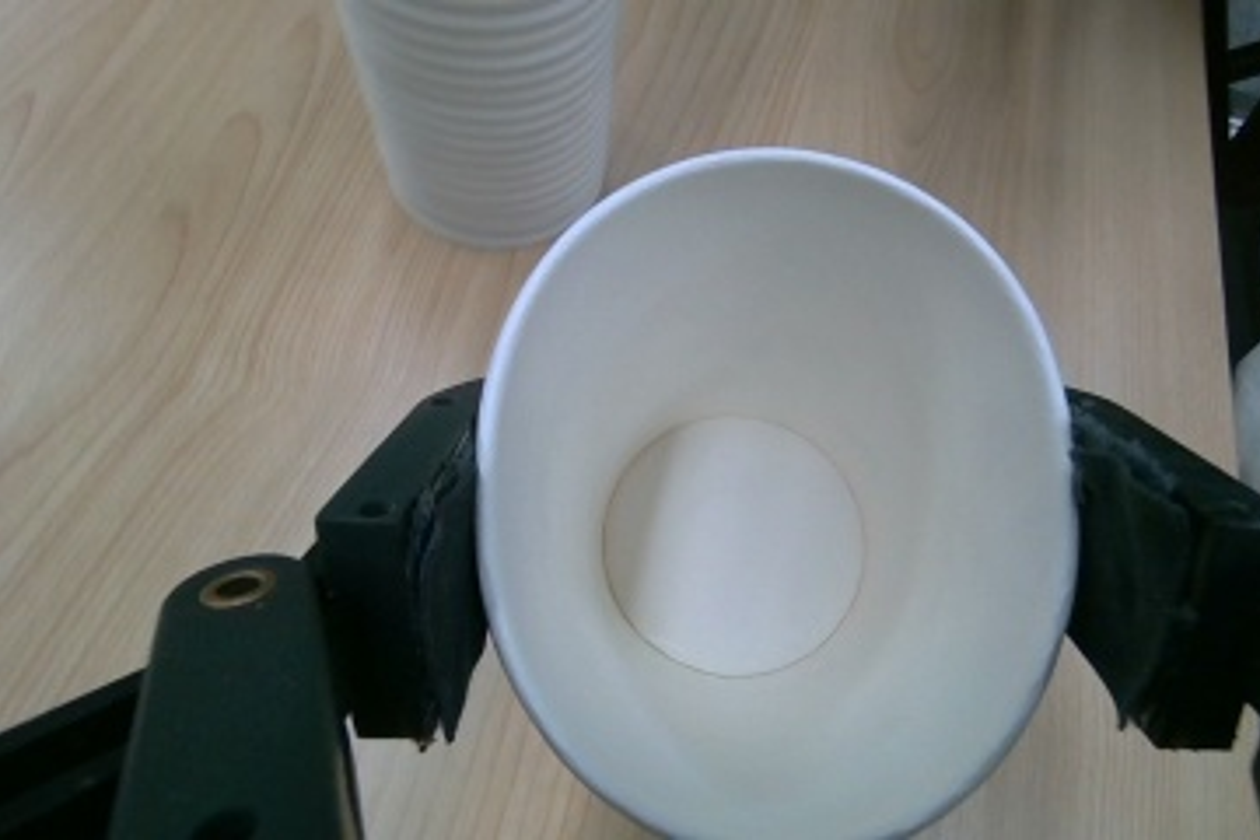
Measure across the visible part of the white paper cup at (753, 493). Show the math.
Actual span ~ 6.6 cm
Endpoints: (481, 493), (1069, 493)
Span in pixels = 1069 - 481 = 588 px
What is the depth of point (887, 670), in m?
0.101
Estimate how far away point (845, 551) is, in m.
0.133
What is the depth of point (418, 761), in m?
0.181
